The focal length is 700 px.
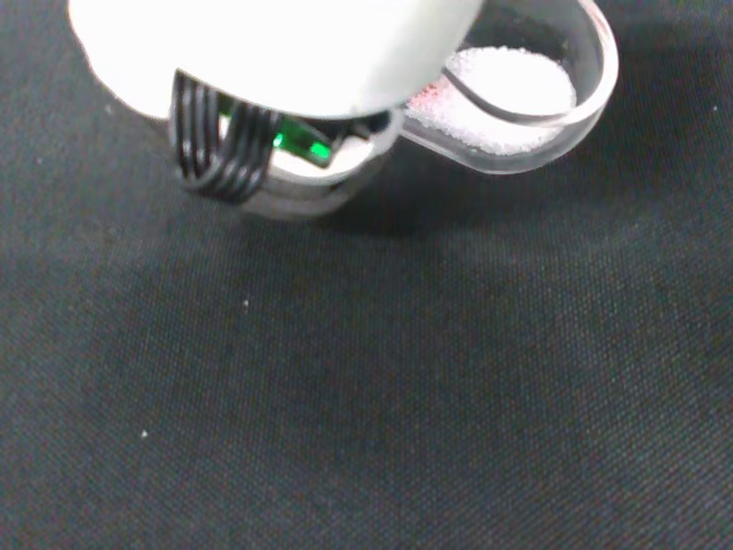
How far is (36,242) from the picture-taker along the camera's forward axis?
0.129 meters

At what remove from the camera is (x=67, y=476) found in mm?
105

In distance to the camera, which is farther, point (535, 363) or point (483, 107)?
point (483, 107)

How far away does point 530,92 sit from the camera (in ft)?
0.447

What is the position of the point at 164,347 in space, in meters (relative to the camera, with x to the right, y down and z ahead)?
(-0.034, 0.012, 0.115)

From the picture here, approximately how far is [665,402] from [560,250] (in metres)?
0.030

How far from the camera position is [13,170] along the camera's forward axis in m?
0.139

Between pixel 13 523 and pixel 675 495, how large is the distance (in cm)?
9.3

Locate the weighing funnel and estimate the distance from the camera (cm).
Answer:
(515, 104), 13.5 cm

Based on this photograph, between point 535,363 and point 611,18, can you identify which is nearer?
point 535,363

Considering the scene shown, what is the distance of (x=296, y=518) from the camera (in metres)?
0.099

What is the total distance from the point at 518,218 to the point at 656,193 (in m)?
0.024

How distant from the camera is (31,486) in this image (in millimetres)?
104

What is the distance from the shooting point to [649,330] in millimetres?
109

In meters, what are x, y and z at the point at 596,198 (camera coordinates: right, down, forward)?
(0.040, -0.014, 0.123)

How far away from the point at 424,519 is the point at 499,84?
0.084 meters

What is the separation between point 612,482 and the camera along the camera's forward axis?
0.320ft

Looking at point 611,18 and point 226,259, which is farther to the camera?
point 611,18
